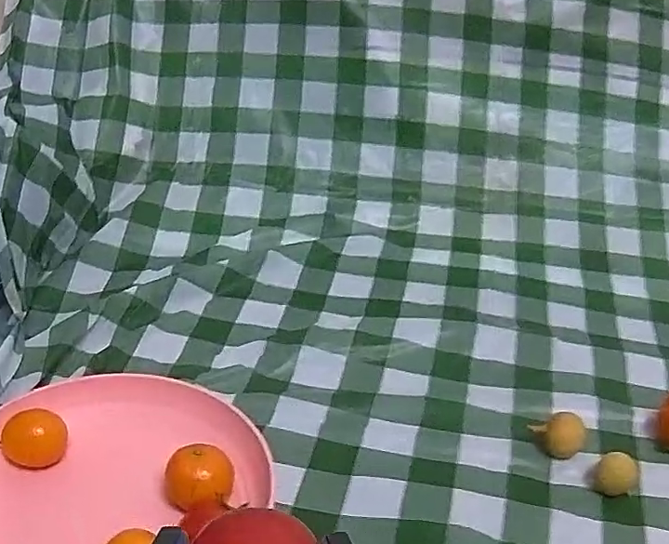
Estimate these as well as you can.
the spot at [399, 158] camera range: 681 mm
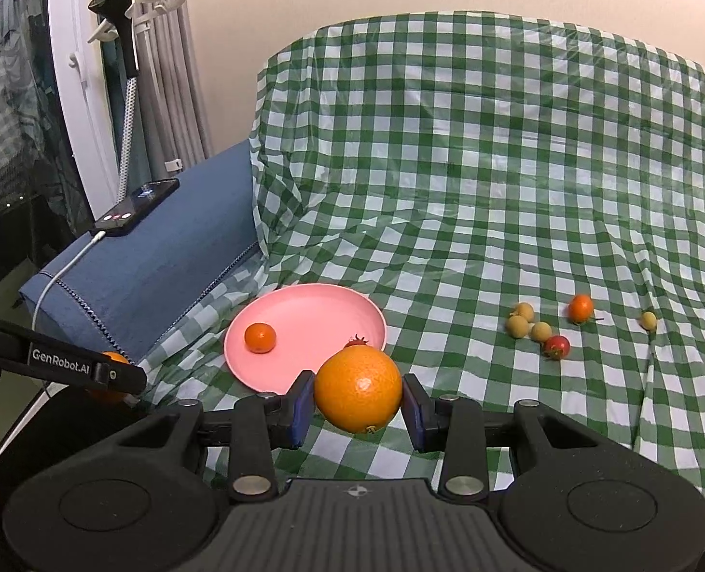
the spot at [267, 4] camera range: 767 mm
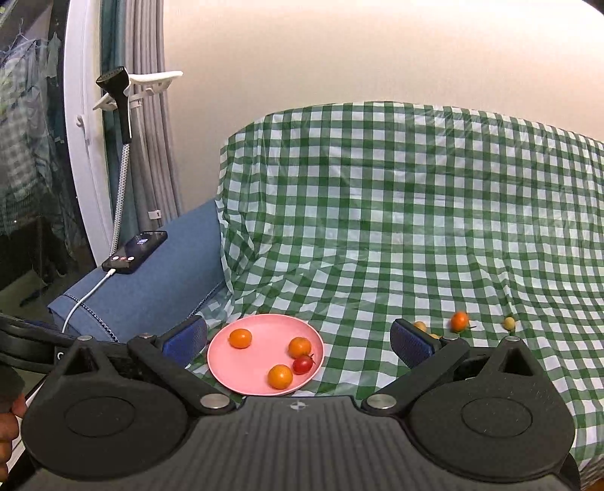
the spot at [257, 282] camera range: 684 mm
